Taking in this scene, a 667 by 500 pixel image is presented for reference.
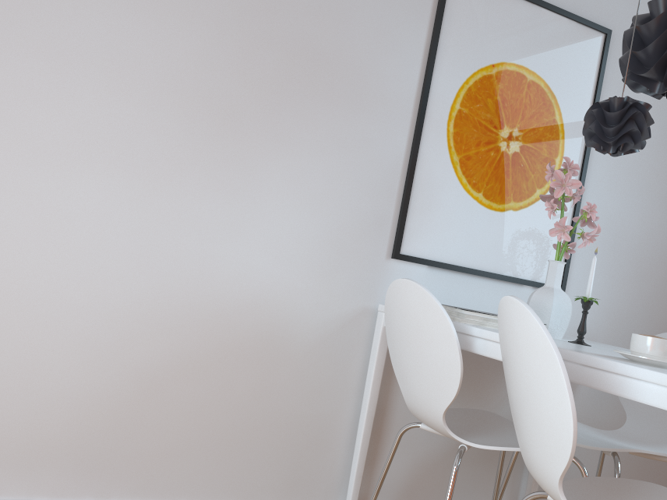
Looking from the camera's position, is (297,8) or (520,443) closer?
(520,443)

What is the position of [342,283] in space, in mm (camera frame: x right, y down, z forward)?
(30, 111, 2325)

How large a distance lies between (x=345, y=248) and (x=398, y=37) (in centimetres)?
74

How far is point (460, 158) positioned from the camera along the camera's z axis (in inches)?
98.4

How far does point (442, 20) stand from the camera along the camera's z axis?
2.43 m

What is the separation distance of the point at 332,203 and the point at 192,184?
0.48 m

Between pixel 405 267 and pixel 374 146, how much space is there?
435mm

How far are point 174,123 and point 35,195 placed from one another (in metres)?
0.45

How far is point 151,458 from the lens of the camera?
6.77ft

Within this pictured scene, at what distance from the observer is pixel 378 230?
2.38m

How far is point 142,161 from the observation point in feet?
6.58

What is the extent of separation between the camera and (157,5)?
2.00 meters

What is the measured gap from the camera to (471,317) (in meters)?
2.02

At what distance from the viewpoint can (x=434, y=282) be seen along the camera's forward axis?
2.49m

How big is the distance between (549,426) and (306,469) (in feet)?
3.66

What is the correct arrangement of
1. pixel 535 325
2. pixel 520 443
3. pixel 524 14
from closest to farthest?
pixel 535 325 → pixel 520 443 → pixel 524 14

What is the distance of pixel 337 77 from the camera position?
2.27 m

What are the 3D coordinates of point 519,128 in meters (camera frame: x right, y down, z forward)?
(0.69, -0.45, 2.62)

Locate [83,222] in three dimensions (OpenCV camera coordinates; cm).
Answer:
(-71, -8, 194)

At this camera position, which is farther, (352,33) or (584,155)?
(584,155)

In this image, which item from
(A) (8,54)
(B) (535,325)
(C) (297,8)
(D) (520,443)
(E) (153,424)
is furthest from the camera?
(C) (297,8)

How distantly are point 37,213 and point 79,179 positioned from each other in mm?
148
